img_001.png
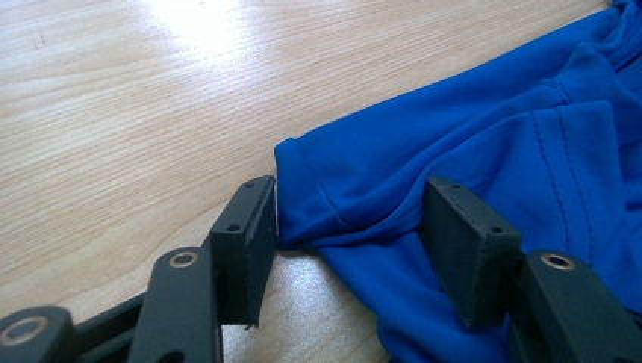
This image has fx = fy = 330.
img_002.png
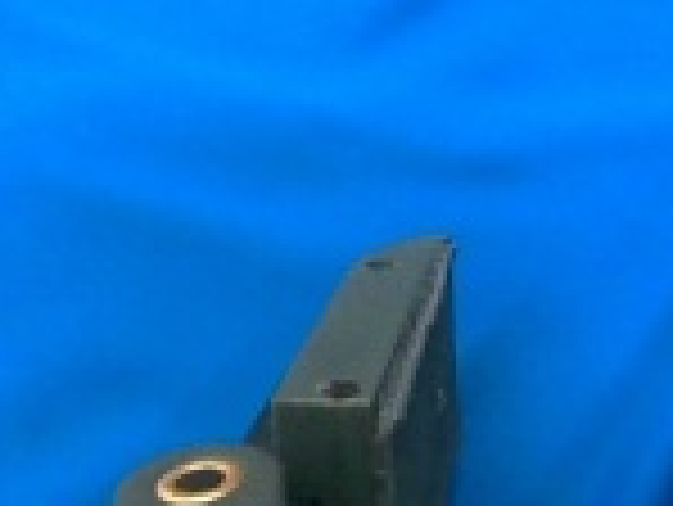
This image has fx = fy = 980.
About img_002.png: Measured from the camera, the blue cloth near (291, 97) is 14.4 centimeters away.
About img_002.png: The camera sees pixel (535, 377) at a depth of 10.7 centimeters.
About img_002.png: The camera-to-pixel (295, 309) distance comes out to 11.2 centimeters.
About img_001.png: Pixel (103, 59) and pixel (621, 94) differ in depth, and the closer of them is pixel (621, 94).
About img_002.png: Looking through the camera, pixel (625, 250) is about 12.7 centimeters away.
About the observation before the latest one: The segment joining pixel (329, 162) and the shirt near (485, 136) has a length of 5.7 centimeters.
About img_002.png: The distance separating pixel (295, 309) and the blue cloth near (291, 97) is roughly 4.3 centimeters.
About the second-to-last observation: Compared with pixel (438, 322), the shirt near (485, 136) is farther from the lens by 3.6 centimeters.
